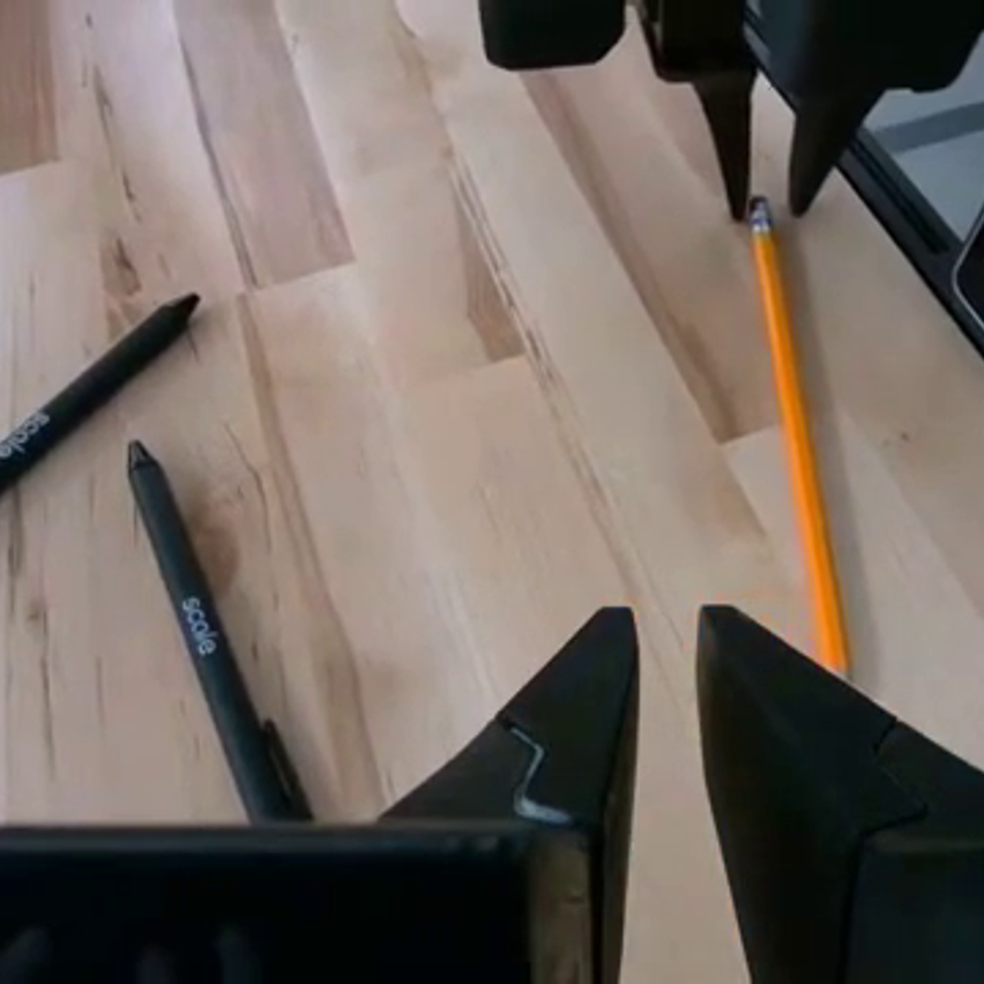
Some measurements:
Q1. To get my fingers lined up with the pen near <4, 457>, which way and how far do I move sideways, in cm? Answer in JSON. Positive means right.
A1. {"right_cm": -19.4}

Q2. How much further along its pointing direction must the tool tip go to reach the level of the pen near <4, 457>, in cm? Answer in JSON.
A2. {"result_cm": 16.1}

